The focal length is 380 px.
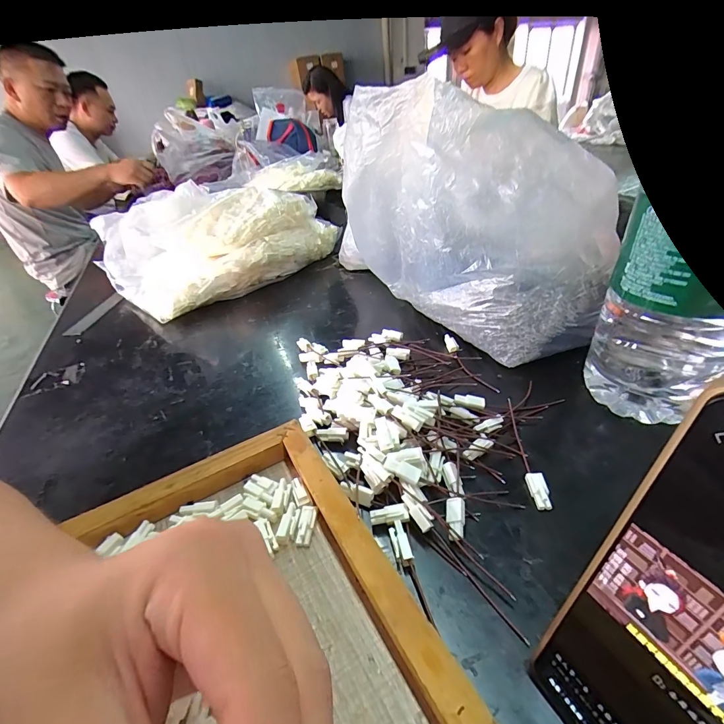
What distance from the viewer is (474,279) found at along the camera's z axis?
1.216 feet

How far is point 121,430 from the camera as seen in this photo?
362 mm

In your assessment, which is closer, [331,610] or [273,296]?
[331,610]

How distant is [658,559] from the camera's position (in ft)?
0.40

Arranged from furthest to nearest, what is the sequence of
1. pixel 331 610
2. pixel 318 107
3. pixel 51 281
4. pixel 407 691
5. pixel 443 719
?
pixel 318 107 → pixel 51 281 → pixel 331 610 → pixel 407 691 → pixel 443 719

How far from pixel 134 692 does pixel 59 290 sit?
2150 mm

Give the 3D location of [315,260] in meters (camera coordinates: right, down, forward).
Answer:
(-0.086, -0.188, 0.700)

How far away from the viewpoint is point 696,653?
11.8 centimetres

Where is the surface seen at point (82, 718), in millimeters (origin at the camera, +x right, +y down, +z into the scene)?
(-69, 87, 92)

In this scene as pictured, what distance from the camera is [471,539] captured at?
0.24 metres

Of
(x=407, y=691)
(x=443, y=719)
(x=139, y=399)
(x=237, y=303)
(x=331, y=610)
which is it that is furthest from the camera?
(x=237, y=303)

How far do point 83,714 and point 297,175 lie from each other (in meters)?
1.04

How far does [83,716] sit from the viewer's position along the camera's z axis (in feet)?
0.30

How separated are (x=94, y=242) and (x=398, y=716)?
82.43 inches

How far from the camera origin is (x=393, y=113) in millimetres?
323

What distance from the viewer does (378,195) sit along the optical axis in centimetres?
39.4

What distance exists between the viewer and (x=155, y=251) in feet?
2.34

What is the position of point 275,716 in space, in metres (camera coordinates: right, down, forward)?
(-0.020, 0.082, 0.087)

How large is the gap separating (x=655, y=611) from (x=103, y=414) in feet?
1.47

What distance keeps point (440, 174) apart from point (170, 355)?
37.5cm

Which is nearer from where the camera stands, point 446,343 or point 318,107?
point 446,343

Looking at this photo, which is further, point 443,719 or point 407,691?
point 407,691

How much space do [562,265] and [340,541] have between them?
0.30 meters
